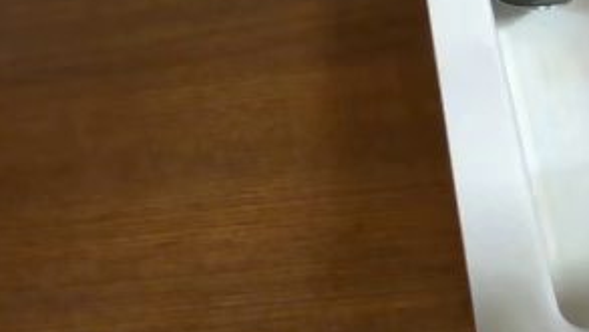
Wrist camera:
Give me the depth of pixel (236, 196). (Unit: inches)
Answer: ~9.1 in
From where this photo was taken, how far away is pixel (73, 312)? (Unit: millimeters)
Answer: ~224 mm
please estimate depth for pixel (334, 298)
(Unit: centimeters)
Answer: ~20.2 cm
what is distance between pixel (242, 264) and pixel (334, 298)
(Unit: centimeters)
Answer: ~3.4 cm
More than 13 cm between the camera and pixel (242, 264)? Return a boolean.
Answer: true
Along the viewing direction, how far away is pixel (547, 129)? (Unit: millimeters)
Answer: ~209 mm
